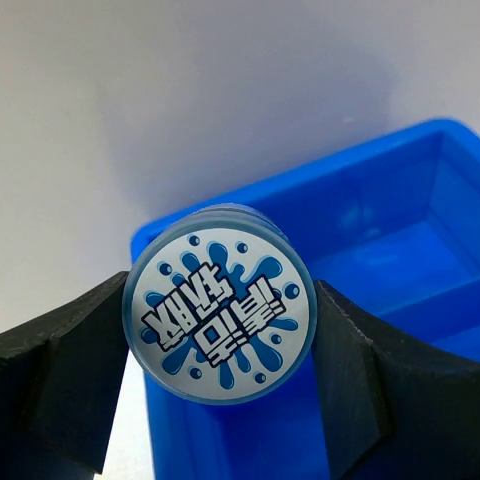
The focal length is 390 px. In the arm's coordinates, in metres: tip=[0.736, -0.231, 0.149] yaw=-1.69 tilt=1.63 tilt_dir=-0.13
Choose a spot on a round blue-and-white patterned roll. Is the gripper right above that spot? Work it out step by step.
Round blue-and-white patterned roll: at (219, 302)
Spot straight below the gripper: (221, 287)
Error right in the image ~ 0.007 m
Error up in the image ~ -0.023 m
Image right, in the arm's axes = (cos(yaw), sin(yaw)) = (cos(-1.69), sin(-1.69)) = (-0.119, -0.993)
Image up, in the arm's axes = (-sin(yaw), cos(yaw)) = (0.993, -0.119)
Move = error right * image right + error up * image up = 0.007 * (-0.119, -0.993) + (-0.023) * (0.993, -0.119) = (-0.024, -0.004) m
Goal = tip + move = (0.736, -0.231) + (-0.024, -0.004) = (0.712, -0.235) m
Length of the move = sqrt((-0.024)**2 + (-0.004)**2) = 0.024 m
Lined up (within 0.02 m)? 0.024 >= 0.02, so no
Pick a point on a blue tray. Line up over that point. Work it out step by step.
Blue tray: at (437, 250)
Spot straight below the gripper: (221, 287)
Error right in the image ~ 0.115 m
Error up in the image ~ 0.079 m
Image right, in the arm's axes = (cos(yaw), sin(yaw)) = (cos(-1.69), sin(-1.69)) = (-0.119, -0.993)
Image up, in the arm's axes = (-sin(yaw), cos(yaw)) = (0.993, -0.119)
Move = error right * image right + error up * image up = 0.115 * (-0.119, -0.993) + 0.079 * (0.993, -0.119) = (0.065, -0.124) m
Goal = tip + move = (0.736, -0.231) + (0.065, -0.124) = (0.801, -0.355) m
Length of the move = sqrt(0.065**2 + (-0.124)**2) = 0.140 m
Already lined up (within 0.02 m)? 0.140 >= 0.02, so no
